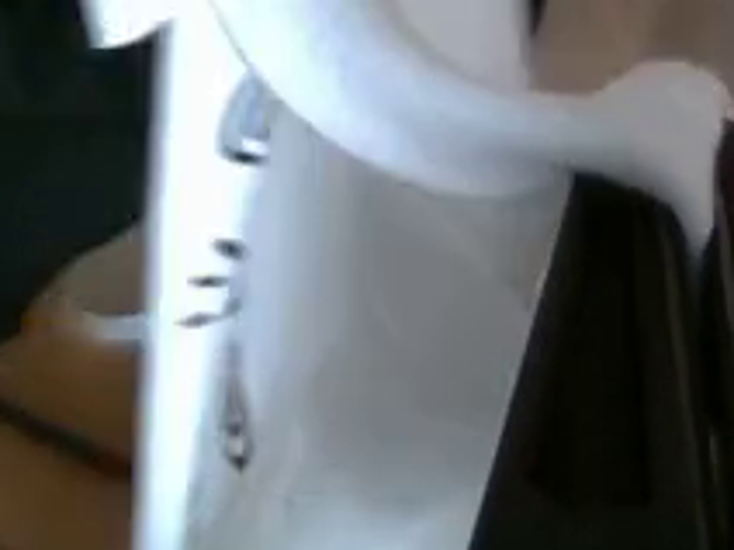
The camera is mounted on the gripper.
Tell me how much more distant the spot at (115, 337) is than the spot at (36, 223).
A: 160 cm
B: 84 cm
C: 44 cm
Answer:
B: 84 cm
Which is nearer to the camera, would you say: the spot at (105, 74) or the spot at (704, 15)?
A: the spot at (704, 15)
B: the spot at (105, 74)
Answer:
B: the spot at (105, 74)
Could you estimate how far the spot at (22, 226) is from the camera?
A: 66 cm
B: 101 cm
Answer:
A: 66 cm
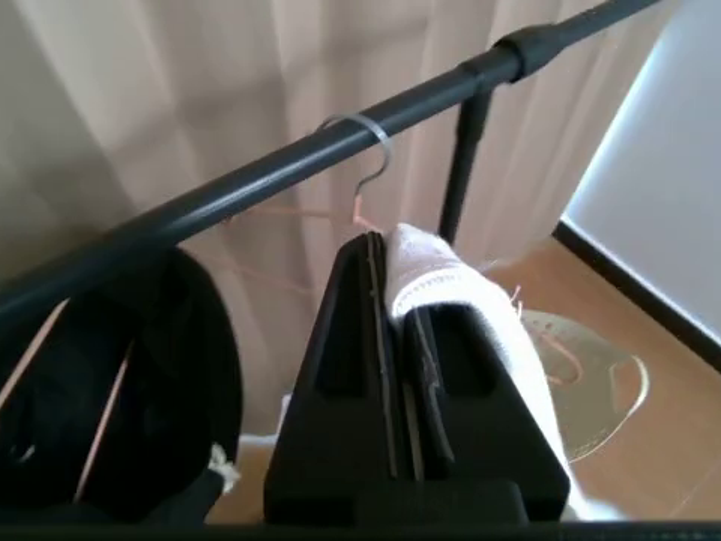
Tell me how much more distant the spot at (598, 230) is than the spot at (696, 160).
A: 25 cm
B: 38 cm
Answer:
B: 38 cm
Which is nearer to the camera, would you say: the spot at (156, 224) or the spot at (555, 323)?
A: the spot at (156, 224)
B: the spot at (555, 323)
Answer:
A: the spot at (156, 224)
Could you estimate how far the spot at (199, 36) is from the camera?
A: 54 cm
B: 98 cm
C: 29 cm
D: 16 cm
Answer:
A: 54 cm
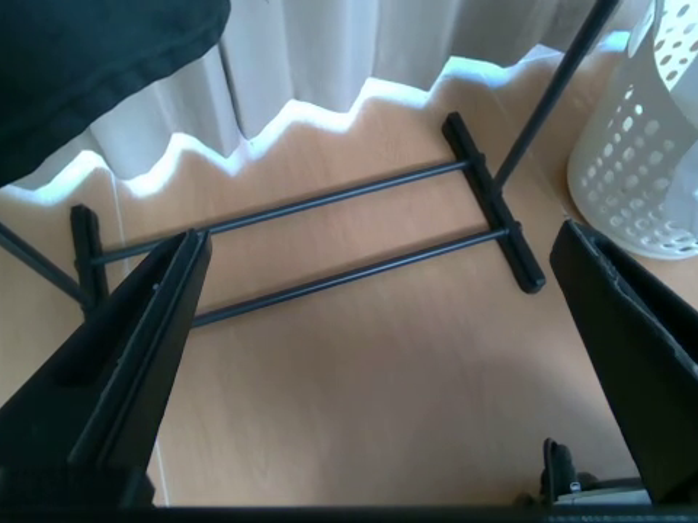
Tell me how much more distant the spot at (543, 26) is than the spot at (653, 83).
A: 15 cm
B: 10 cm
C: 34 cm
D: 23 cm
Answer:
C: 34 cm
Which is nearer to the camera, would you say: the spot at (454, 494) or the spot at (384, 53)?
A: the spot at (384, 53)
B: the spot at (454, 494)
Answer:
B: the spot at (454, 494)
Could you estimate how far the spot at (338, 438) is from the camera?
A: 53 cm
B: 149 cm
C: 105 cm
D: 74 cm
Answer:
D: 74 cm
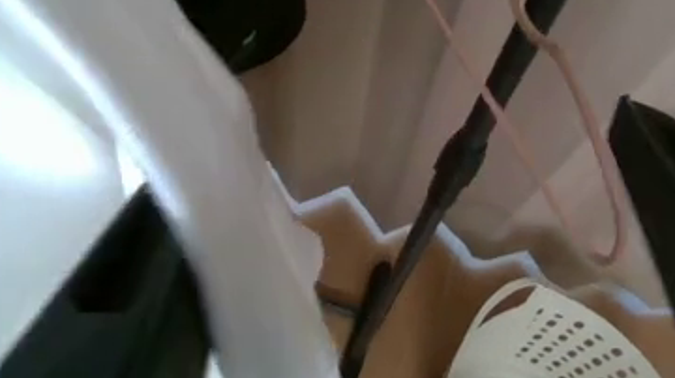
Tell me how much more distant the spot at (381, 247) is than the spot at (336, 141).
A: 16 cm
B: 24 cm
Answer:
B: 24 cm
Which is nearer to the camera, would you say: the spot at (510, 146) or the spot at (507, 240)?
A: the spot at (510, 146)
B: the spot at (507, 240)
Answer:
A: the spot at (510, 146)
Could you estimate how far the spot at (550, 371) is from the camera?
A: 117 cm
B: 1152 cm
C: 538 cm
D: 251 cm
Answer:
A: 117 cm
